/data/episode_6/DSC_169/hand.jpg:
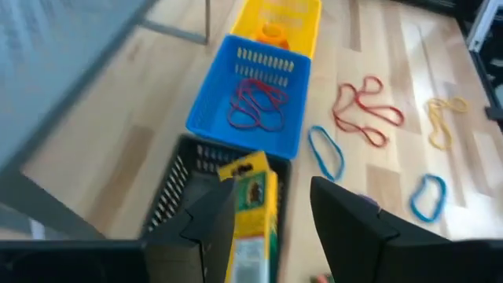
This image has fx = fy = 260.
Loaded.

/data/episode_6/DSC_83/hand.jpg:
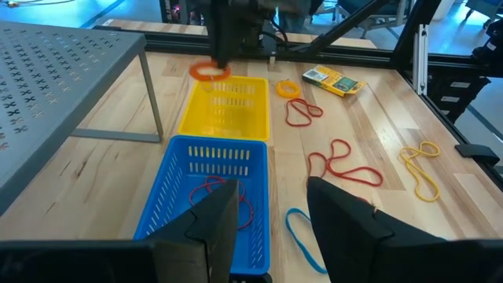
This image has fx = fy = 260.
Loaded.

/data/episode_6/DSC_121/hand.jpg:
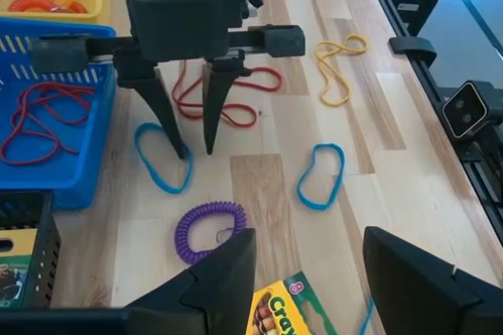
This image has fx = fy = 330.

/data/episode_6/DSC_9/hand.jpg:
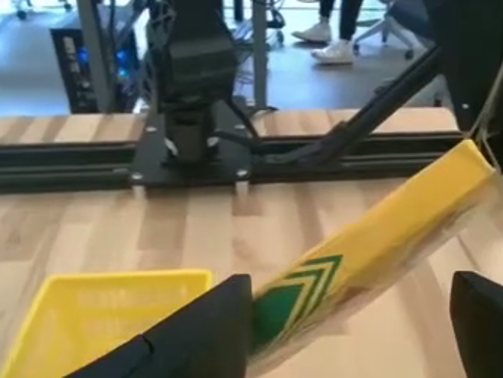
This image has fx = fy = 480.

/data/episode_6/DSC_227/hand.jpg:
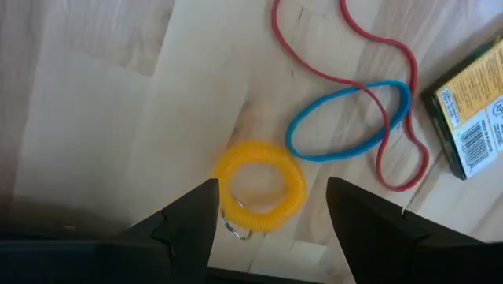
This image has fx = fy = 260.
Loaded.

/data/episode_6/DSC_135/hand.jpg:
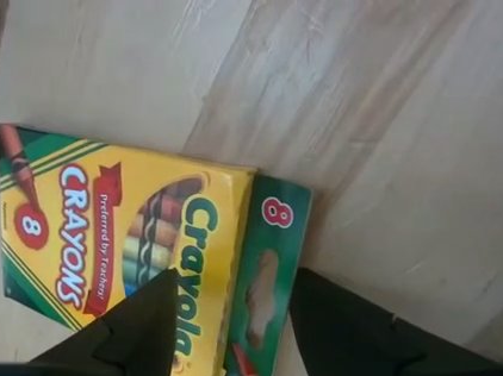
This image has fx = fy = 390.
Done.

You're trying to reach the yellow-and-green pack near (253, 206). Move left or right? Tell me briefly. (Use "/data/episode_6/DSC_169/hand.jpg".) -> The yellow-and-green pack near (253, 206)? left.
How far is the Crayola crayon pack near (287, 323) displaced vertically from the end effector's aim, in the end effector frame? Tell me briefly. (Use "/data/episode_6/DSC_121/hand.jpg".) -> Roughly 11 cm down.
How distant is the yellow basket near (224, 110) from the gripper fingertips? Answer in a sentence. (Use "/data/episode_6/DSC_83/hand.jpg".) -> It measures 34 cm.
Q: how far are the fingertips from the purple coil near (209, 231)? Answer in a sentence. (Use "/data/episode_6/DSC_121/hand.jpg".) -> The fingertips are 16 cm from the purple coil near (209, 231).
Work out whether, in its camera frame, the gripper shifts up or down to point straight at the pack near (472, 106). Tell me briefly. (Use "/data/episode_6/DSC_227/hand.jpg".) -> In the picture, up.
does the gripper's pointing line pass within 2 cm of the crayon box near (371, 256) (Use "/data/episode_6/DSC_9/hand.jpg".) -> yes
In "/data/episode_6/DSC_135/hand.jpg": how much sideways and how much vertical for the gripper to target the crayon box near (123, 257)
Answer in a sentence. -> It needs 4 cm to the left and 0 cm up.
